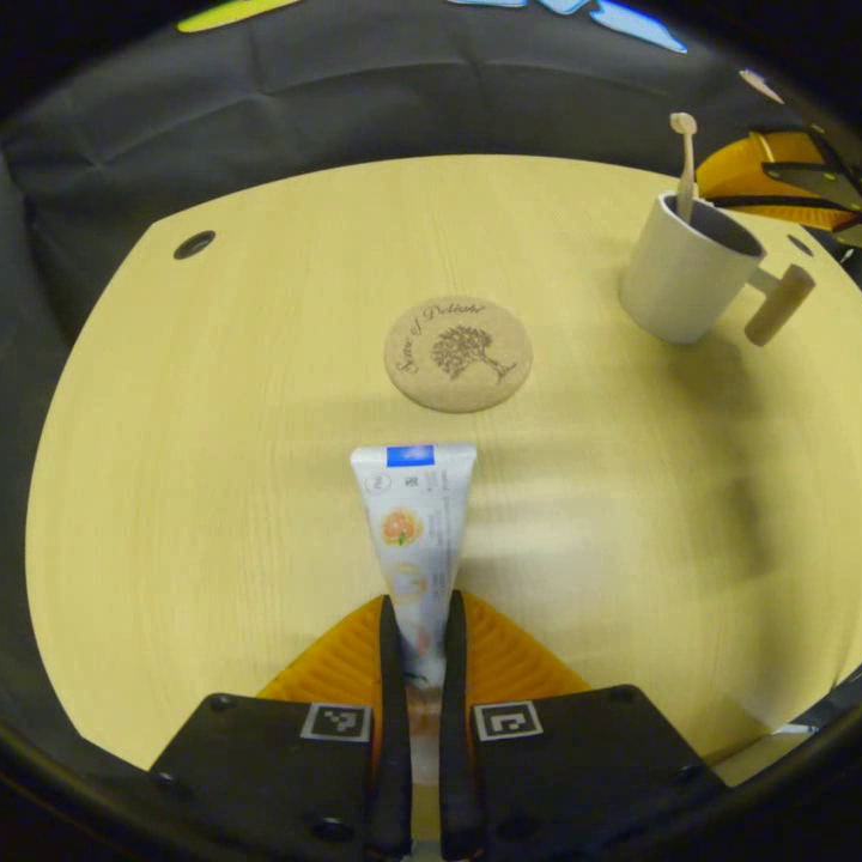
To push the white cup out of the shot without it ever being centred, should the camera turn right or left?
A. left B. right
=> A
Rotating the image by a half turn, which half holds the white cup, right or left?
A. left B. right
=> A
